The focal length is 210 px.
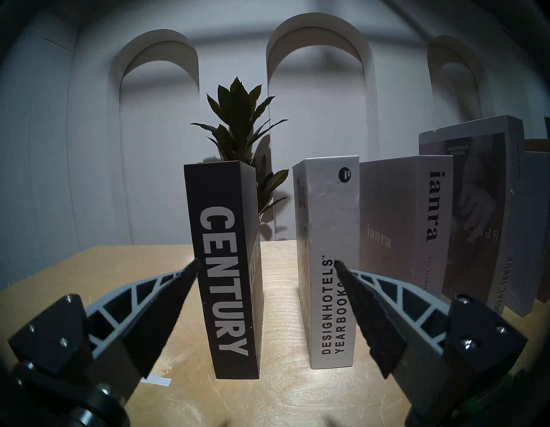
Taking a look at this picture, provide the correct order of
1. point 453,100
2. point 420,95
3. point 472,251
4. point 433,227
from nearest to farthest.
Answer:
point 433,227
point 472,251
point 420,95
point 453,100

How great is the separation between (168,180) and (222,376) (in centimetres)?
174.1

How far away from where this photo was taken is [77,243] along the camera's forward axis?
1.56m

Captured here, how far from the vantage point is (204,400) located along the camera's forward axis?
172mm

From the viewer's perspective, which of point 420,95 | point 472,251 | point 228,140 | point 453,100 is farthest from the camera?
point 453,100

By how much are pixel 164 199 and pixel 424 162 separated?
1.85 metres

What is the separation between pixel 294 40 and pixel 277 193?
125.0 centimetres

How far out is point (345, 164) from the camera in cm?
17.3

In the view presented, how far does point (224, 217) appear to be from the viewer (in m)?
0.17

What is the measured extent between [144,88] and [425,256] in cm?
214.0

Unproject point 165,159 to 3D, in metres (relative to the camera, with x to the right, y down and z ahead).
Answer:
(-0.859, -0.432, 1.664)

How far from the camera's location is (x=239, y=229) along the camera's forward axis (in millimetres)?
173

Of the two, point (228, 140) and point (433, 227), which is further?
point (228, 140)

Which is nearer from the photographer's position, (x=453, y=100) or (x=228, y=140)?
(x=228, y=140)

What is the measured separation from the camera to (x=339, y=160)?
0.566 feet

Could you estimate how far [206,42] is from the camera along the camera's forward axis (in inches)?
53.40

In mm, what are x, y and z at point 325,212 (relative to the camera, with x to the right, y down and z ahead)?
(49, 0, 180)

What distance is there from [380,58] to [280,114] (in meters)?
0.87

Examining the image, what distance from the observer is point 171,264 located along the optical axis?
0.52m

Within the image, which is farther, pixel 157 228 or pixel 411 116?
pixel 157 228

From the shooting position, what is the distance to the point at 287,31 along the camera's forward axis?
4.872 ft

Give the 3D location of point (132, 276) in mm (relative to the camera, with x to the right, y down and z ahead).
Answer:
(-319, 150, 451)

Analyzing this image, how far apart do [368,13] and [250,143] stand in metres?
1.42
